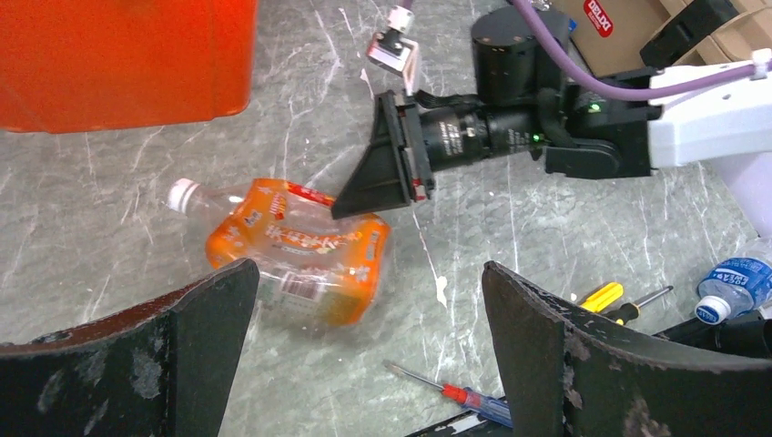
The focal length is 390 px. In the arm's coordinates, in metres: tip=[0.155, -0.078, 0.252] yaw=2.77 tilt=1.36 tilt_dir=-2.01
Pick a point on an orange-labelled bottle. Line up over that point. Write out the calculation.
Orange-labelled bottle: at (319, 255)
Where the gripper would land: (291, 353)
Gap right in the picture: about 0.008 m
Gap up in the picture: about 0.072 m
Picture right, in the arm's axes = (cos(yaw), sin(yaw)) = (cos(2.77), sin(2.77)) = (-0.932, 0.363)
Picture up, in the arm's axes = (-sin(yaw), cos(yaw)) = (-0.363, -0.932)
Move = gap right * picture right + gap up * picture up = 0.008 * (-0.932, 0.363) + 0.072 * (-0.363, -0.932) = (-0.034, -0.064) m
New position = tip + move = (0.155, -0.078) + (-0.034, -0.064) = (0.121, -0.142) m
Distance to move = sqrt((-0.034)^2 + (-0.064)^2) = 0.072 m
Lined up to begin with (within 0.02 m)? 0.072 >= 0.02, so no
